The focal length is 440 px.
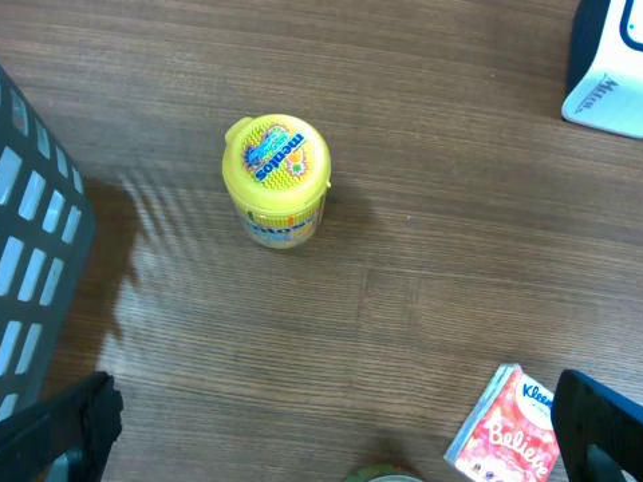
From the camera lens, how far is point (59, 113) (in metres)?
0.326

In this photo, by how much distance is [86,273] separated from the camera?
29.5 cm

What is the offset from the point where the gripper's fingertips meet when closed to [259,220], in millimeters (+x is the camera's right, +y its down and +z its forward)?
(-37, -45, 146)

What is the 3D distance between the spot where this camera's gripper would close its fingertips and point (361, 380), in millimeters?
200

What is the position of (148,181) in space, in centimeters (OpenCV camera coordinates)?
(-12.4, -4.3, 31.5)

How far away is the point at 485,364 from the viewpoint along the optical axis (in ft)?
0.956

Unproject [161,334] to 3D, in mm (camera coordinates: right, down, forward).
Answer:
(-104, 61, 287)

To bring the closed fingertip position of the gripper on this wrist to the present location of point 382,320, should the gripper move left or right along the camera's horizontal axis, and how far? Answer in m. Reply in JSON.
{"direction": "right", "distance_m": 0.040}

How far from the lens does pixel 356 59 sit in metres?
0.352

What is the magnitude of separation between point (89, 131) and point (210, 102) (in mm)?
91

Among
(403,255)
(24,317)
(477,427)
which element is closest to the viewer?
(24,317)

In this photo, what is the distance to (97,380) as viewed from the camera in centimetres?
9.0

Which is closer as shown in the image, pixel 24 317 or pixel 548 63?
pixel 24 317

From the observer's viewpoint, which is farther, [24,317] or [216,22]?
[216,22]

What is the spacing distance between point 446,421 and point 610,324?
0.460 ft

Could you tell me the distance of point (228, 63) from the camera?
0.345 metres

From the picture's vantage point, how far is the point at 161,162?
1.048 ft

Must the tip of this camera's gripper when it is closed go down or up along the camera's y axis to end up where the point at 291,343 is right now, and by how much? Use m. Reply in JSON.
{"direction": "down", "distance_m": 0.034}

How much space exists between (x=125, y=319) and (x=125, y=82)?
0.592ft

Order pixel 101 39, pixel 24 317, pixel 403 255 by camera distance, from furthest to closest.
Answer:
1. pixel 101 39
2. pixel 403 255
3. pixel 24 317

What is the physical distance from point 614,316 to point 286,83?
11.86 inches

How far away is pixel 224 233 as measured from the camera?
307 mm

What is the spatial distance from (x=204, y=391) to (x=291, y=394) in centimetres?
5.5

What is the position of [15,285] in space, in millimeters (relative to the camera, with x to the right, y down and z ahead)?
(-143, 21, 207)

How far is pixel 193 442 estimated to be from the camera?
27.0cm

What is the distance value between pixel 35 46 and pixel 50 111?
0.198 ft

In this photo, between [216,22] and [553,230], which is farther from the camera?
[216,22]
